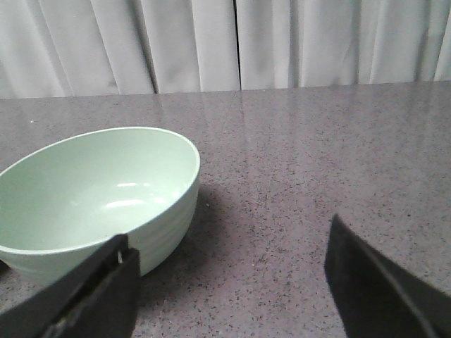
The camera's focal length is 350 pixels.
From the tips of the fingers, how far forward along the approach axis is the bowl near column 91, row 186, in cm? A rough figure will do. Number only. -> 27
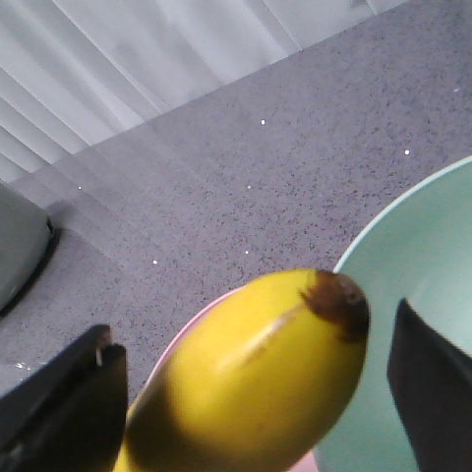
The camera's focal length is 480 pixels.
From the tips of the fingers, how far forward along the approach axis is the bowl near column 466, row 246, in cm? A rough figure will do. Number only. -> 15
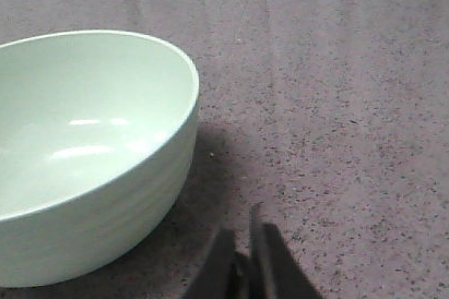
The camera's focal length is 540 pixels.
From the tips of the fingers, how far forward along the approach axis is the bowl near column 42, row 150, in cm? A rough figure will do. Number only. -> 27
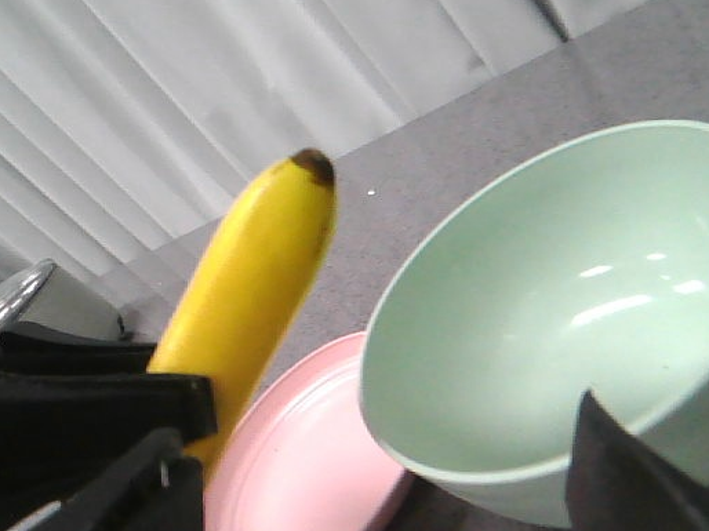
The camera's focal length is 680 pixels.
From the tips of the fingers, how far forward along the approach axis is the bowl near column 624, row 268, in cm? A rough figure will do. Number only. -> 25
